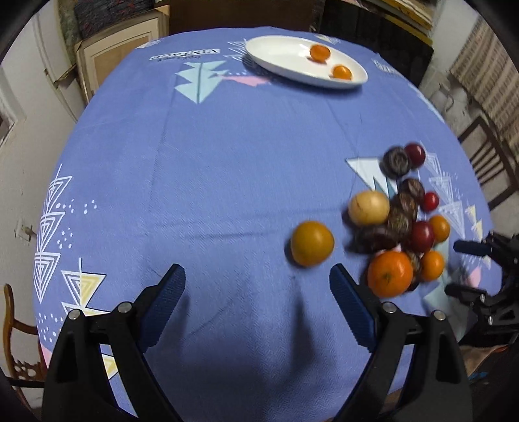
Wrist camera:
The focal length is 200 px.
width of the yellow-orange fruit: 37 mm
the blue patterned tablecloth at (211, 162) distance to camera: 203 mm
which farther the white oval plate or the yellow-orange fruit: the white oval plate
